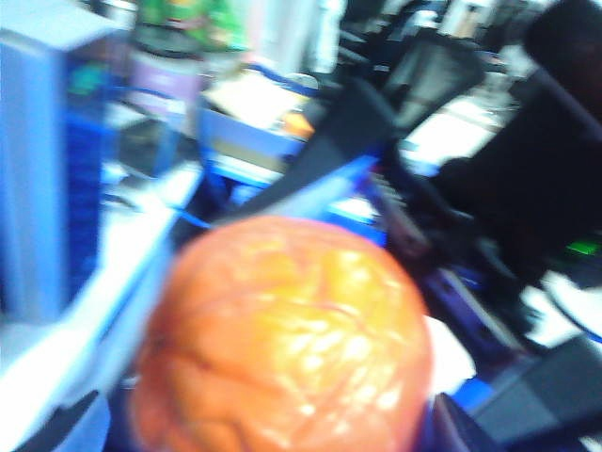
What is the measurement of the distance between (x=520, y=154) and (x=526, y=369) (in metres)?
0.07

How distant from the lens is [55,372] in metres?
0.36

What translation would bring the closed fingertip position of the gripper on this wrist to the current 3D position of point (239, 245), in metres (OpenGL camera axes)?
(-0.007, 0.034, -0.002)

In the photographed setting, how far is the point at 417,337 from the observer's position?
0.09 metres

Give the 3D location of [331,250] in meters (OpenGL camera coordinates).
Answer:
(0.005, -0.005, -0.095)

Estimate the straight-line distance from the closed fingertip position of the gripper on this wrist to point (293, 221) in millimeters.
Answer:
41

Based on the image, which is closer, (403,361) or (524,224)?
(403,361)

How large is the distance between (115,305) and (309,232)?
1.304 feet

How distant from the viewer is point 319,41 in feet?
7.04

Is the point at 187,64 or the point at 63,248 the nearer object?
the point at 63,248

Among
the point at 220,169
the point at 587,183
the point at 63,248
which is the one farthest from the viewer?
the point at 220,169

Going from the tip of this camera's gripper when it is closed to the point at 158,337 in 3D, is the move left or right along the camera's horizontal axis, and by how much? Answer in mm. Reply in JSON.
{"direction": "left", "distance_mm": 24}

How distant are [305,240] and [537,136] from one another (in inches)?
3.79

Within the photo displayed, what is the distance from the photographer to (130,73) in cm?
70.6

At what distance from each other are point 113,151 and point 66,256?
0.811 feet

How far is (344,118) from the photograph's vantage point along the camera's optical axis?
14.9 centimetres

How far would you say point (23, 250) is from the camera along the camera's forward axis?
317mm

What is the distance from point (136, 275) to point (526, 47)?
45.6 centimetres

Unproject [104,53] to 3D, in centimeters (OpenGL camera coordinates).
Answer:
(-13.8, 11.7, -28.9)

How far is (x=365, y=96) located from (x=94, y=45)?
0.21 meters

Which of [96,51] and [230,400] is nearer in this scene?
[230,400]

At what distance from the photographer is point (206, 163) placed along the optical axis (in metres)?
0.69

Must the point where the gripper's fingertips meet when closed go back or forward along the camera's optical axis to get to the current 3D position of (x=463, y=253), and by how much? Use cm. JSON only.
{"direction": "forward", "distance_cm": 5.8}

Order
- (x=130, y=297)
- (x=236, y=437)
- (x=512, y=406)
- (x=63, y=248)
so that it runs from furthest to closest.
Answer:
(x=130, y=297), (x=63, y=248), (x=512, y=406), (x=236, y=437)

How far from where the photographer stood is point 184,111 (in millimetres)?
710

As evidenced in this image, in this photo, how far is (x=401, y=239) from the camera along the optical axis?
0.554ft

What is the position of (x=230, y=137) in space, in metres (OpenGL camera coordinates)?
(-0.129, 0.148, -0.704)
